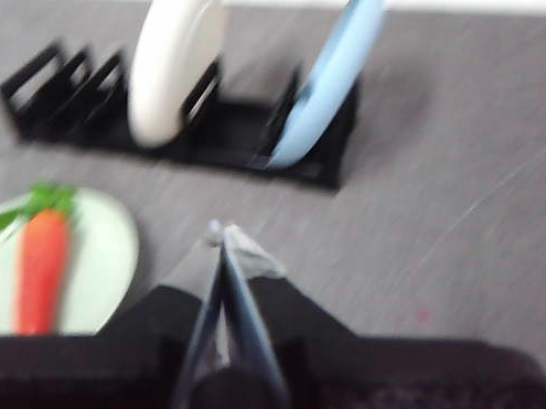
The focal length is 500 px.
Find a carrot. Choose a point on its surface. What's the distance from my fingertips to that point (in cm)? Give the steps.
Where the fingertips would meet: at (223, 238), depth ≈ 13.4 cm
Carrot: at (44, 238), depth ≈ 44.2 cm
Forward = object depth - fingertip depth = 44.2 - 13.4 = 30.8 cm
Right of the fingertips ≈ -15.9 cm
Down from the fingertips ≈ 5.9 cm
Distance = √(forward² + right² + down²) = √(30.8² + (-15.9)² + 5.9²) = 35.2 cm
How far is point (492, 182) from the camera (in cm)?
46.8
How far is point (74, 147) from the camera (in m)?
0.594
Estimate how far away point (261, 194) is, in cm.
49.6
